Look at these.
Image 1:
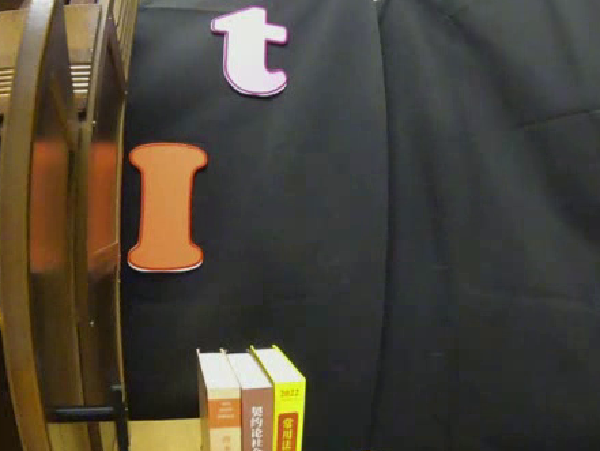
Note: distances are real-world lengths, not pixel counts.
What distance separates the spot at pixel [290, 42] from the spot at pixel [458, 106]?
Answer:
49.2 cm
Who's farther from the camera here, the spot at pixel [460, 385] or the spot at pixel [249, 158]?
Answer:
The spot at pixel [249, 158]
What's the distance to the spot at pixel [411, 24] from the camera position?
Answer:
117.2 cm
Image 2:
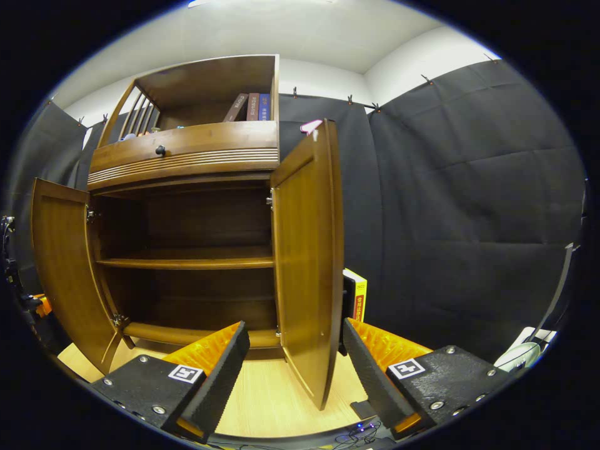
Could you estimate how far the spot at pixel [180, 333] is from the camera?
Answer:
48.6 cm
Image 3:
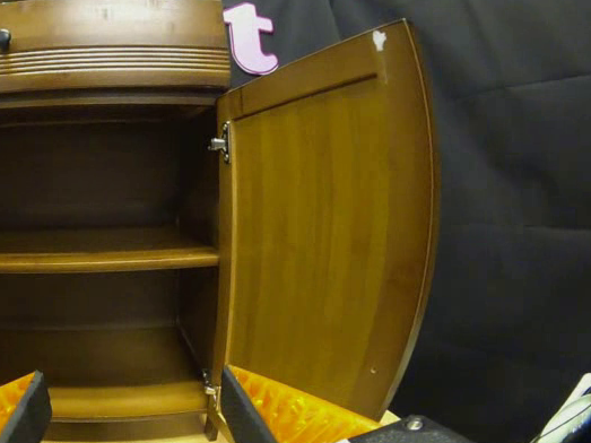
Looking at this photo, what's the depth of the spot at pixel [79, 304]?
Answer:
71.2 cm
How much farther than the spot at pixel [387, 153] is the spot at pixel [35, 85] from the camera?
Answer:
5.9 cm
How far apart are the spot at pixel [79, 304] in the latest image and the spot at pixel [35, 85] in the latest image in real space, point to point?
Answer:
61.6 cm
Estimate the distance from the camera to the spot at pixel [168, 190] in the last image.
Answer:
78.3 cm
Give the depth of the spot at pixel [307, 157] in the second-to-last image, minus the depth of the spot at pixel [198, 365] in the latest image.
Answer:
-39.2 cm
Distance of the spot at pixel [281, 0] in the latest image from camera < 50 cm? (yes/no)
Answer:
No
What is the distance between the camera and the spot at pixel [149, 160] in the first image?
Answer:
95.0 cm
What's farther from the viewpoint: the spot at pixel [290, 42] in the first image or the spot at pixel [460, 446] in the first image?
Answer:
The spot at pixel [290, 42] in the first image
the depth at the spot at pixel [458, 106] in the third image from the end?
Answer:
101.1 cm
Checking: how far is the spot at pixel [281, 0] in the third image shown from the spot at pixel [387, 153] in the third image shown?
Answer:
122.9 cm
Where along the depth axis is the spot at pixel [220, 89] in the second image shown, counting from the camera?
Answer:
64.2 cm
